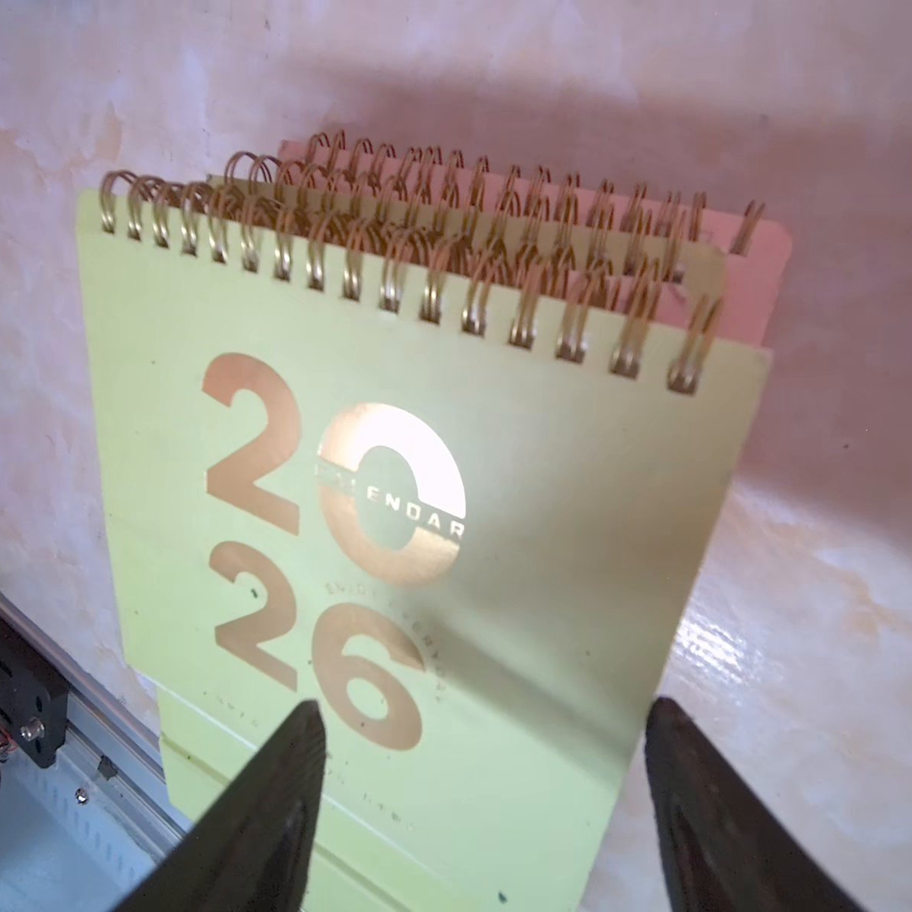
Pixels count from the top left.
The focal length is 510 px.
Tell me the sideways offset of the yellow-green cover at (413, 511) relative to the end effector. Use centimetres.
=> left: 1.4 cm
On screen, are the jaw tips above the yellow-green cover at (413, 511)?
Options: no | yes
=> no
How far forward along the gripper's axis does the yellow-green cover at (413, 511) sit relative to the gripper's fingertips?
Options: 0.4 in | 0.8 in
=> 0.8 in
